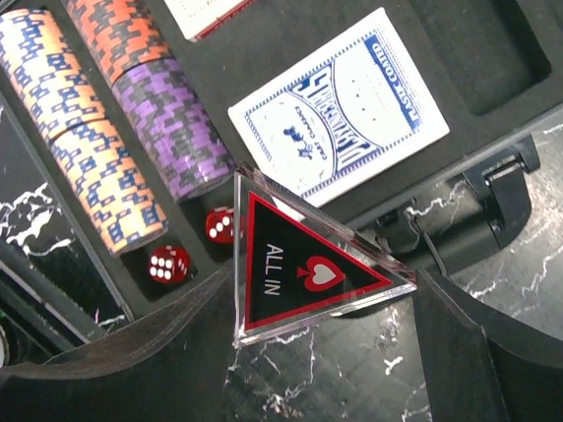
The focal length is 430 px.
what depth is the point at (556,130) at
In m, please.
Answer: 0.229 metres.
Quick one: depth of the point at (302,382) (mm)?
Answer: 294 millimetres.
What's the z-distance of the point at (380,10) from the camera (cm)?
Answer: 19.3 centimetres.
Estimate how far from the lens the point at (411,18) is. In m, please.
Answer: 0.196 metres.
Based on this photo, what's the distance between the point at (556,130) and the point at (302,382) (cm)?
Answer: 22.9 centimetres.
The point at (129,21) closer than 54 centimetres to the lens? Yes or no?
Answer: Yes.
